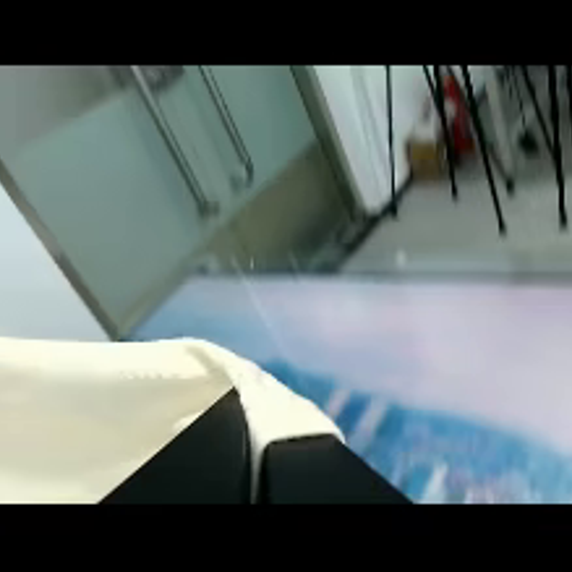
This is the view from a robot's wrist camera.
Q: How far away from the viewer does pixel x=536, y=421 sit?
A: Around 0.776 m.
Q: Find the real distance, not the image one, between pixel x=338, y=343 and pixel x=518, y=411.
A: Around 0.341 m.
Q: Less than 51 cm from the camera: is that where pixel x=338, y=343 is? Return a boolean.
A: False
